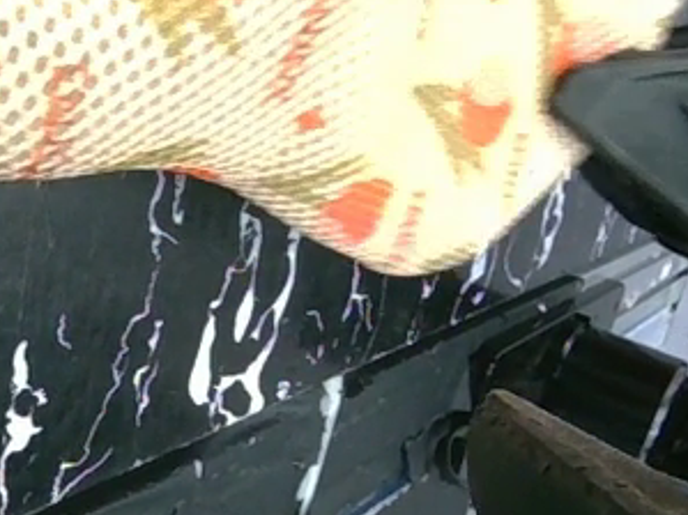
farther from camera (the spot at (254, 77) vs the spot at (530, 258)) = The spot at (530, 258)
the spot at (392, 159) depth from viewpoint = 213 millimeters
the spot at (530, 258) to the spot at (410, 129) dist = 260 millimeters
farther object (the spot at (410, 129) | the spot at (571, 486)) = The spot at (410, 129)
